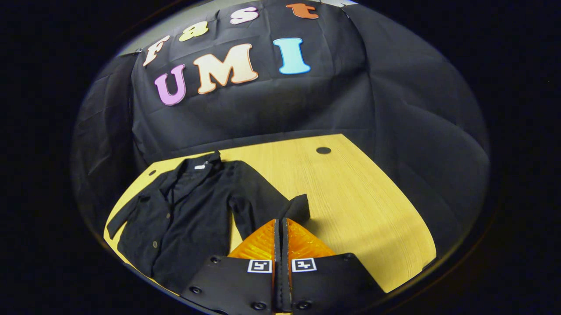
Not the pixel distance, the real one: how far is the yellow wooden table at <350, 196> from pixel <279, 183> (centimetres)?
about 16.8 centimetres

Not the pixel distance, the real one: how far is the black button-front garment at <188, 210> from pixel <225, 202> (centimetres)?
about 9.7 centimetres

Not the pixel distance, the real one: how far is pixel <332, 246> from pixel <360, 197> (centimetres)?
about 14.0 centimetres

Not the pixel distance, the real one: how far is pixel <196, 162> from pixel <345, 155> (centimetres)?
about 55.7 centimetres

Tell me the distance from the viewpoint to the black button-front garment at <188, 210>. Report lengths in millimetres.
about 274 millimetres

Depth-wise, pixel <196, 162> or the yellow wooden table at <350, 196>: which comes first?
the yellow wooden table at <350, 196>

